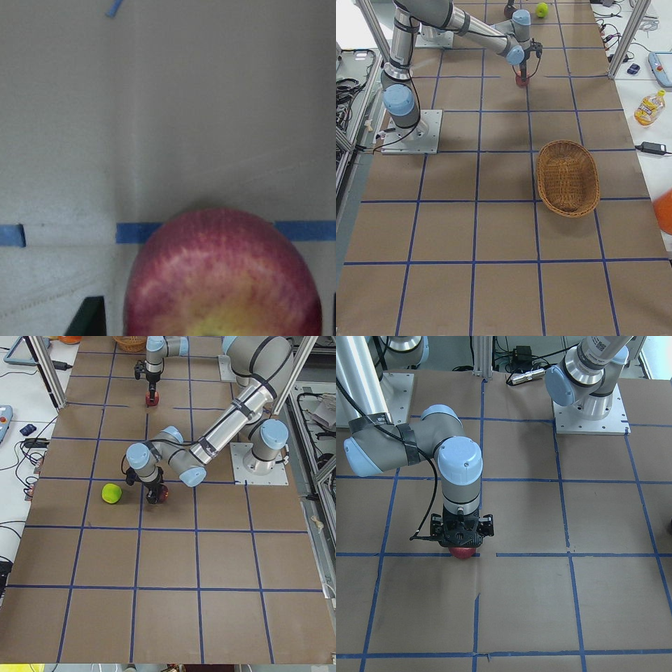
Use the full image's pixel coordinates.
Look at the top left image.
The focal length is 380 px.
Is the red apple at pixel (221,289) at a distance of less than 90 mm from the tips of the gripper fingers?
yep
